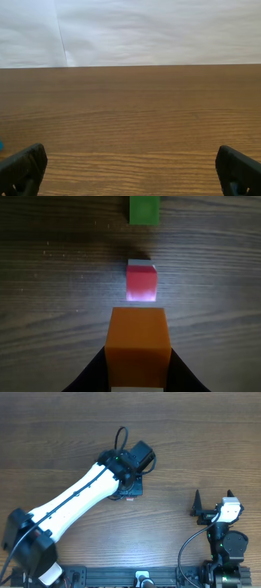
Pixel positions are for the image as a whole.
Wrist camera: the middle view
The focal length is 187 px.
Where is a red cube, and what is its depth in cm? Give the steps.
Location: (141, 282)
Opposite edges: (126, 280), (157, 280)
Size in pixels = 157 - 126 = 31 px
Real size ≈ 2.6 cm
Depth = focal length * real size / size in pixels = 187 * 2.6 / 31 = 15.7 cm
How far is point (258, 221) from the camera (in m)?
0.193
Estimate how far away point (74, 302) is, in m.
0.213
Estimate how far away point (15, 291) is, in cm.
20.5
